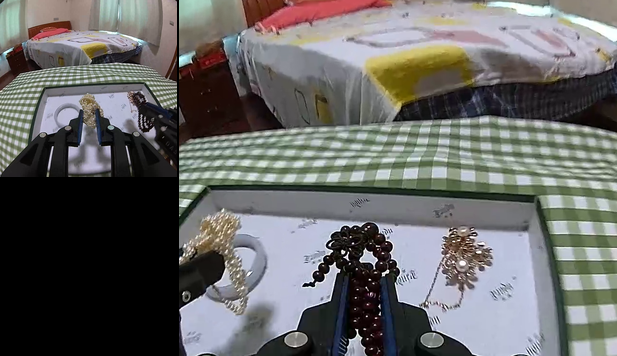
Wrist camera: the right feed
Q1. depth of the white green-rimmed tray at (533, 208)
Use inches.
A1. 8.8 inches

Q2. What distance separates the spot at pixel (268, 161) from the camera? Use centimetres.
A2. 37.4 centimetres

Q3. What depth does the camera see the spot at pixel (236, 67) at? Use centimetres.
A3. 199.5 centimetres

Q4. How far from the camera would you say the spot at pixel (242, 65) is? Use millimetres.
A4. 1902 millimetres

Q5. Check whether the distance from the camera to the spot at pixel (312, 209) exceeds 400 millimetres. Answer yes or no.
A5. no

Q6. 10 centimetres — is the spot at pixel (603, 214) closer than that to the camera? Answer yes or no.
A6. no

